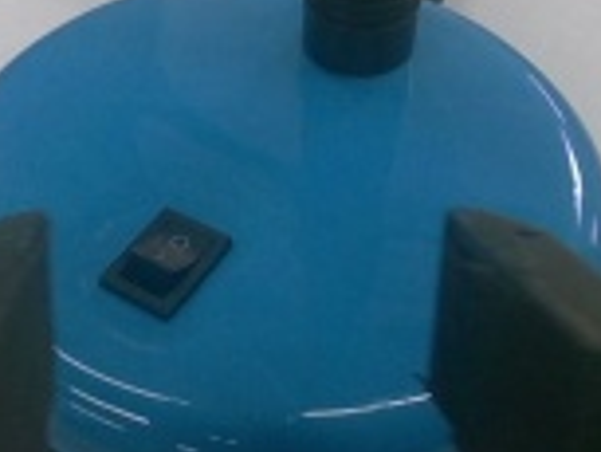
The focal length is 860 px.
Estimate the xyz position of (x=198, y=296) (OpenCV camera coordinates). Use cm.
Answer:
(-1.8, 1.3, 14.9)

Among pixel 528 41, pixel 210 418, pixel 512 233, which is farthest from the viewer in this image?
pixel 528 41

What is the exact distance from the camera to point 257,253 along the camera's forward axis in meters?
0.156

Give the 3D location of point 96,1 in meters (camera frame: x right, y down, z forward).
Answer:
(-0.059, -0.064, 0.243)

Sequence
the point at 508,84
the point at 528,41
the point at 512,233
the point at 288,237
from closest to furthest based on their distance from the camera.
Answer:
the point at 512,233 → the point at 288,237 → the point at 508,84 → the point at 528,41

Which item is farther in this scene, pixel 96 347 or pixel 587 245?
pixel 587 245

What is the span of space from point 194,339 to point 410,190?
0.053 m

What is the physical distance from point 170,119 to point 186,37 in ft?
0.088

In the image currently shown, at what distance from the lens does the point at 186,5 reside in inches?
7.91

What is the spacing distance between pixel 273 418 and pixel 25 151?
0.077 meters

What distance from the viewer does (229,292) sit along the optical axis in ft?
0.493

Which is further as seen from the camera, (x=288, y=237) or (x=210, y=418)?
(x=288, y=237)

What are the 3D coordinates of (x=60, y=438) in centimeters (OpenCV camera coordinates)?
(-4.1, 3.6, 14.0)

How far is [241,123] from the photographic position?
0.178 meters

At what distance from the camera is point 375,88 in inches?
7.37

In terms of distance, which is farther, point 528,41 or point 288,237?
point 528,41

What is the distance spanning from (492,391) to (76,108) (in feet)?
0.379

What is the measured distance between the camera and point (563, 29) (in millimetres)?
247

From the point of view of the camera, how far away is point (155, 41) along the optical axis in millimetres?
193

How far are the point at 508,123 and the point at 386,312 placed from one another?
5.5 centimetres

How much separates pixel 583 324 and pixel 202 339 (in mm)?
76

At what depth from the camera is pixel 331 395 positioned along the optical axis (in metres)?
0.140

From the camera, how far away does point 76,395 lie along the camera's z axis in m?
0.138
